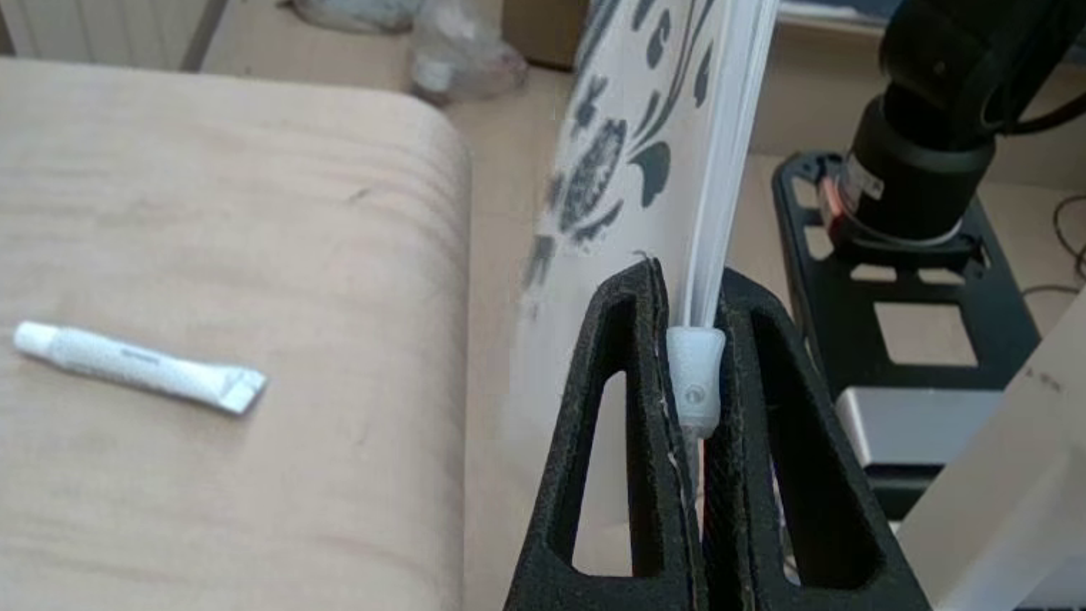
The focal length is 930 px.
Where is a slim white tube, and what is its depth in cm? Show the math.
Pixel: (139, 367)
Edge pixels: (14, 335), (260, 397)
Apparent span = sqrt((260 - 14)^2 + (397 - 335)^2) = 254 px
True span: about 7.7 cm
Distance from the camera = focal length * true span / apparent span = 930 * 7.7 / 254 = 28.2 cm
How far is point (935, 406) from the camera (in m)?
0.530
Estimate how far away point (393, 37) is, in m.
1.689
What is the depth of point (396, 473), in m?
0.284
